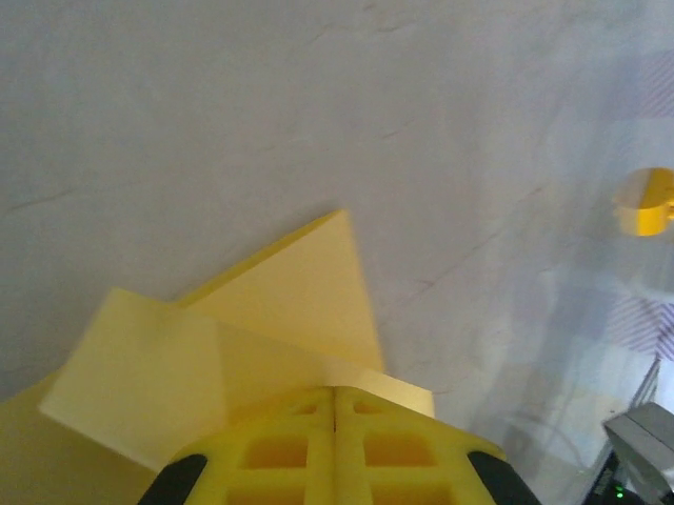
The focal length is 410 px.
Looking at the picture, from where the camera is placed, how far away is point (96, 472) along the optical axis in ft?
0.24

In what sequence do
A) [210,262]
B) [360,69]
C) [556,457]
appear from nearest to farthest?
[210,262] → [360,69] → [556,457]

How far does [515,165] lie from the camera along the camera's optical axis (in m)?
0.18

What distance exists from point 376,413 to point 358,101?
0.08 meters

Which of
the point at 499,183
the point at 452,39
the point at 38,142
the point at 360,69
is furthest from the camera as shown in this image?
the point at 499,183

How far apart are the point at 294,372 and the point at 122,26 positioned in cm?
6.9

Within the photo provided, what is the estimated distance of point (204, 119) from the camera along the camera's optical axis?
0.259ft

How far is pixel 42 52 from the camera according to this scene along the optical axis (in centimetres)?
6.0

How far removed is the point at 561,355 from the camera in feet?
0.87

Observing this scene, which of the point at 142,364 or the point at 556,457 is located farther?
the point at 556,457

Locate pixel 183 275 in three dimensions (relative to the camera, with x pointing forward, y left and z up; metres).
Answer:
(0.080, 0.029, -0.004)

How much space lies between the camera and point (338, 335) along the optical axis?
108 mm

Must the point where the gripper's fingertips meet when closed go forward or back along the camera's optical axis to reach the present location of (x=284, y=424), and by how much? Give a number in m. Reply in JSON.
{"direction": "back", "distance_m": 0.020}

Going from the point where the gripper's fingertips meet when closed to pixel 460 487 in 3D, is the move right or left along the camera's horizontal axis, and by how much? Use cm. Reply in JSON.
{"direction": "right", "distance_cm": 1.7}

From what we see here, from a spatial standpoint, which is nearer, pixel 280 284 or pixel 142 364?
pixel 142 364

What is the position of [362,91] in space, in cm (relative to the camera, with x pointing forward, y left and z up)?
(10.7, -0.8, 4.2)

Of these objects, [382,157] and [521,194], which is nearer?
[382,157]

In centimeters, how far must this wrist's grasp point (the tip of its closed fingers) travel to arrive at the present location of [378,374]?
1.8

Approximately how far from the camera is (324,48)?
0.10 metres

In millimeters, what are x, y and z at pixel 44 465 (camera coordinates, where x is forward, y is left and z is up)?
(68, 48, -35)

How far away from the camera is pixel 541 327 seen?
23.0 cm

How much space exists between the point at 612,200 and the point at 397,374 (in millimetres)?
257

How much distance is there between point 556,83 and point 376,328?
158mm

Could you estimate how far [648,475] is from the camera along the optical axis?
165 millimetres

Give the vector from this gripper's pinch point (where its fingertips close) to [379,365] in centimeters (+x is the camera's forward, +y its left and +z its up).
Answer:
(3.3, -1.4, 0.1)

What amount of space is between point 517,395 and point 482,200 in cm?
11.8
